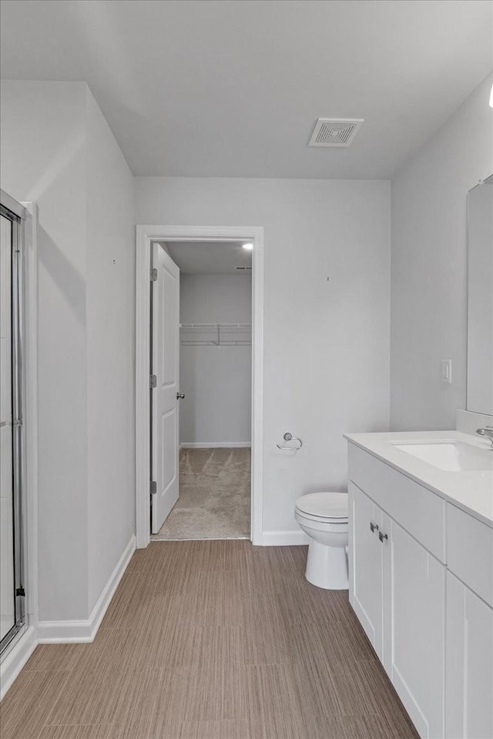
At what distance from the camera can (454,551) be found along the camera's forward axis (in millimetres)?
1102

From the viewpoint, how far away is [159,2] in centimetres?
145

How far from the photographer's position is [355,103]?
2031 mm

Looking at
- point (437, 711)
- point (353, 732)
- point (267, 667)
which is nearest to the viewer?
point (437, 711)

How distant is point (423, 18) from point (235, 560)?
2732 millimetres

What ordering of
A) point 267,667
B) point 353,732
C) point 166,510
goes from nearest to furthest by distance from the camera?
point 353,732
point 267,667
point 166,510

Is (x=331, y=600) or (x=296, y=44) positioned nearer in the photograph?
(x=296, y=44)

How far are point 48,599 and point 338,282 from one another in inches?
93.1

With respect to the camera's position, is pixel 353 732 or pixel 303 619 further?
pixel 303 619

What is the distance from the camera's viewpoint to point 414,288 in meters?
2.57

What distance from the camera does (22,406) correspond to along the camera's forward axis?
74.0 inches

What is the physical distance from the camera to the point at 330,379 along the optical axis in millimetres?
2951

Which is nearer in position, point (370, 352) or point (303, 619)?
point (303, 619)

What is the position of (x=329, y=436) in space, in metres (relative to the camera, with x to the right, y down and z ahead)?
(0.55, 0.45, 2.96)

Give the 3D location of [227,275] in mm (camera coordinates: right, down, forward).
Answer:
(-255, -1273, 6047)

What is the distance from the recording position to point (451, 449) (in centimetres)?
184

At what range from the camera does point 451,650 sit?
1.10 meters

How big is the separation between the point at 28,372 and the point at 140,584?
52.5 inches

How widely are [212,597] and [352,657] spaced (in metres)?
0.77

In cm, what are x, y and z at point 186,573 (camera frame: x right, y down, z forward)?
(-34, 117, 257)

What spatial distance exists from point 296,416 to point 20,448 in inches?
65.5

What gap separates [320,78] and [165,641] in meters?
2.48

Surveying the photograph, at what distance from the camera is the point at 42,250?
191 centimetres
